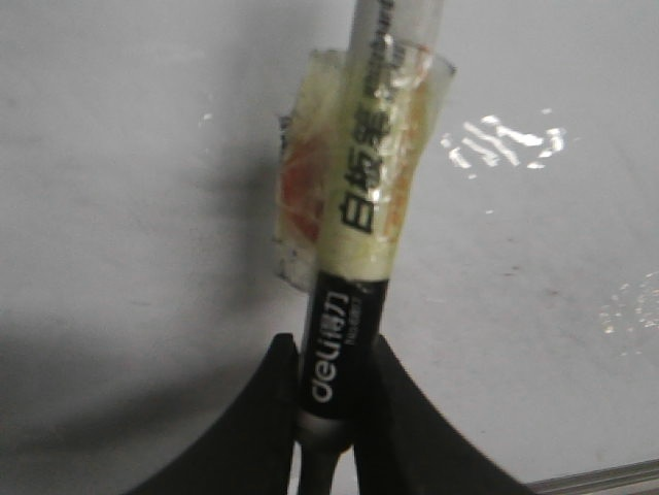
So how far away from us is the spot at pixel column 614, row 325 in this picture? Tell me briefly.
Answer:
From the lens, the spot at pixel column 614, row 325 is about 0.179 m away.
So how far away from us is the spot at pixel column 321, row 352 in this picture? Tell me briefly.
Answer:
From the lens, the spot at pixel column 321, row 352 is about 0.092 m away.
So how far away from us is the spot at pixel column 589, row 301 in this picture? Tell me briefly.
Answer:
From the lens, the spot at pixel column 589, row 301 is about 0.174 m away.
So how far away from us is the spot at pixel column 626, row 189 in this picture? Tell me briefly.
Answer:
From the lens, the spot at pixel column 626, row 189 is about 0.164 m away.
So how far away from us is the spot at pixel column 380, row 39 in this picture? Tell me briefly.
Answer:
From the lens, the spot at pixel column 380, row 39 is about 0.084 m away.
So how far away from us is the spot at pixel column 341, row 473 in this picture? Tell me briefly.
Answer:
From the lens, the spot at pixel column 341, row 473 is about 0.172 m away.
